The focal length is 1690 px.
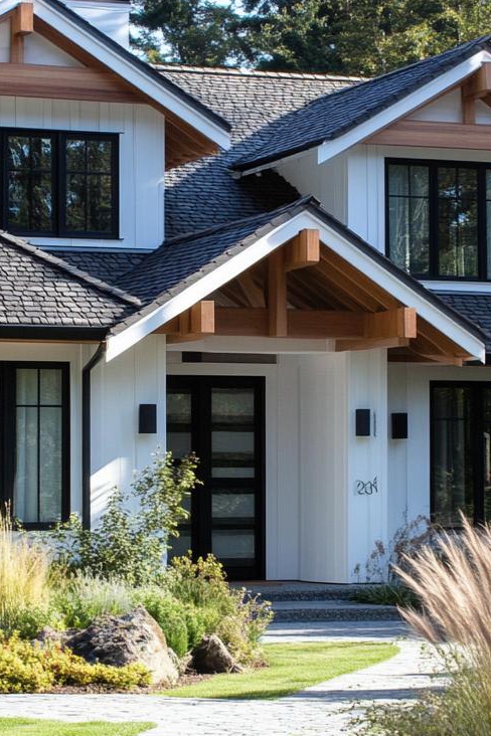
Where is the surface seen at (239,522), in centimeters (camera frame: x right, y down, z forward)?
(-7, 188, 2059)

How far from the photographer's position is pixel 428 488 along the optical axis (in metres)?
20.8

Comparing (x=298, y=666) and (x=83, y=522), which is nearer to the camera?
(x=298, y=666)

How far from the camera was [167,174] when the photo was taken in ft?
73.8

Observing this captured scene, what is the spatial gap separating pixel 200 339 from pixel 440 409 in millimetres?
4004

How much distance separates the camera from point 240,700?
38.9 feet

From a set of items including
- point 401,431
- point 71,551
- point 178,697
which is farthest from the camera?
point 401,431

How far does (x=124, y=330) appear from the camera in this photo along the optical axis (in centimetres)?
1718

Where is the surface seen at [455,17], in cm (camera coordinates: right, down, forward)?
(459, -768, 3694)

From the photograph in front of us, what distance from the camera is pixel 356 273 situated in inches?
728

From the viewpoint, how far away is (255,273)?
19371 mm

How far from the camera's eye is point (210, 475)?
20404 millimetres

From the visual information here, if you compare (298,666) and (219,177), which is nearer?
(298,666)

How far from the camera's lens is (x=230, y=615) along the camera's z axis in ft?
48.3

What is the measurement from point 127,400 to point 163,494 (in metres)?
1.48

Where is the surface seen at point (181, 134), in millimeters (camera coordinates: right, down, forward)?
(-801, -2938, 21097)

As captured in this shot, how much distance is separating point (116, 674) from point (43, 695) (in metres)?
0.60

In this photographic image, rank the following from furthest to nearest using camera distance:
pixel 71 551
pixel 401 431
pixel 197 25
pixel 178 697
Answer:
pixel 197 25
pixel 401 431
pixel 71 551
pixel 178 697

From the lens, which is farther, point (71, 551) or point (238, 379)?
point (238, 379)

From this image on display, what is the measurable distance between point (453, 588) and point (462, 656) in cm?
31

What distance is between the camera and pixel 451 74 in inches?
829

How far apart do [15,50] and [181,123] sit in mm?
2214

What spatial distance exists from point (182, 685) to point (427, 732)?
252 inches
